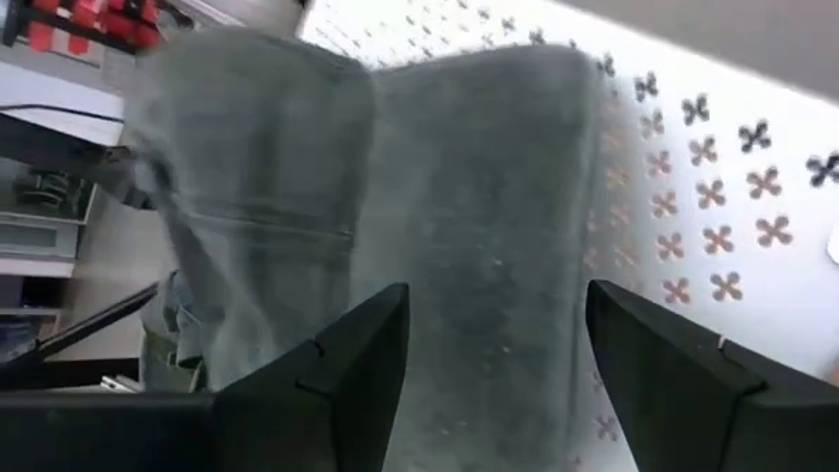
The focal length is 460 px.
Homework: in the wrist camera image, how far above or below the gripper axis is the hat at (421, 219) (centimeters)? up: 0.3
How far to the side of the end effector does the hat at (421, 219) lie (centimeters)? left: 2.1
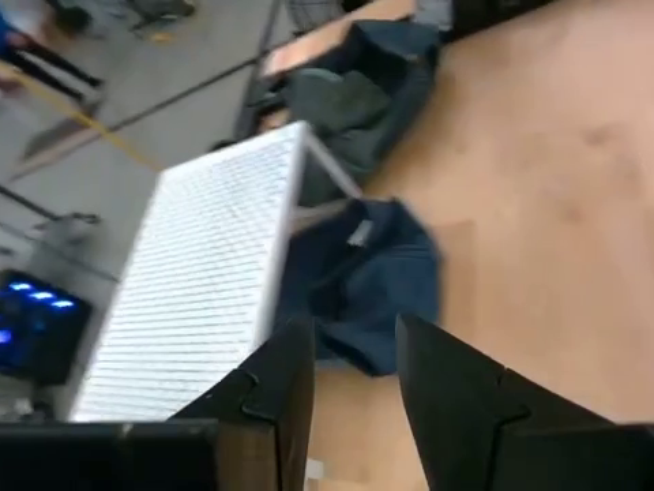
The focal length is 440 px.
How far to the side of the end effector does the rack at (199, 259) lie (centimeters)? left: 11.9
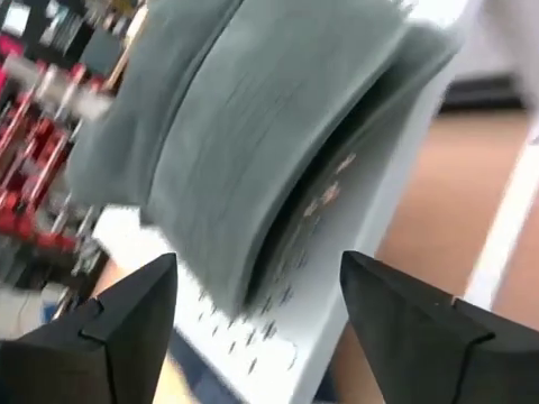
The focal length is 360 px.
How far to the side of the end effector does the hat at (267, 134) lie (centimeters)? right: 0.7
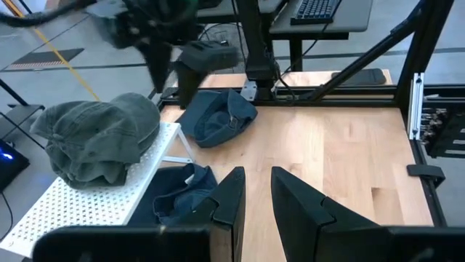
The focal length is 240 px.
How far to the side of the end effector does the dark green hat at (98, 138) lie (centimeters)? left: 24.7
